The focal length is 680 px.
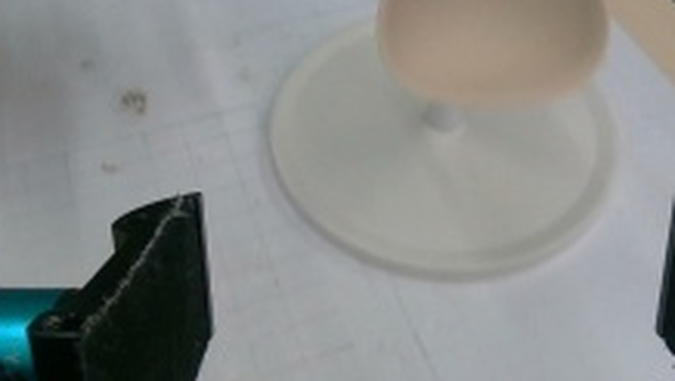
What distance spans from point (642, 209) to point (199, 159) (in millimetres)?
259

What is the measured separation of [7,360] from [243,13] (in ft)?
1.467

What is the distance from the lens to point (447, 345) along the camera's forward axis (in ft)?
1.071

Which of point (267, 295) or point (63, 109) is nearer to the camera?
point (267, 295)

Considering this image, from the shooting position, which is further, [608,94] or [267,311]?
[608,94]

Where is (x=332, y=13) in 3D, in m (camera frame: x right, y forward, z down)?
(-0.003, 0.490, -0.127)

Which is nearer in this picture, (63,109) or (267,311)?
(267,311)

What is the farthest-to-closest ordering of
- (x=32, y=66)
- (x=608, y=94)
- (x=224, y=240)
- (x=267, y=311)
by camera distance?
(x=32, y=66), (x=608, y=94), (x=224, y=240), (x=267, y=311)

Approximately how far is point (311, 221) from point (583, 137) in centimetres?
16.9

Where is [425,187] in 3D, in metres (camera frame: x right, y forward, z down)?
(0.049, 0.374, -0.002)

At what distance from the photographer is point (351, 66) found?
439 millimetres

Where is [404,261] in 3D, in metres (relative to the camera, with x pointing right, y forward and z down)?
(0.034, 0.344, 0.037)

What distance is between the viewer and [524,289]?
1.130 feet

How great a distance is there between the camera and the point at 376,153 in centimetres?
39.1

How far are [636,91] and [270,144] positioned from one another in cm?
23.9

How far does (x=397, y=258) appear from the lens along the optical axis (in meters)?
0.346

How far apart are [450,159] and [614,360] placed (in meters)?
0.140

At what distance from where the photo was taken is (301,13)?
19.33 inches

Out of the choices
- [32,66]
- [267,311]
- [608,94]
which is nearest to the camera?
[267,311]

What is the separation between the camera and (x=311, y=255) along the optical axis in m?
0.362

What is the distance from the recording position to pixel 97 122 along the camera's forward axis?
0.429 metres

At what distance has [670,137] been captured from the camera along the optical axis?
1.334 ft

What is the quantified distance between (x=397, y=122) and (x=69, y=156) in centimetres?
19.8
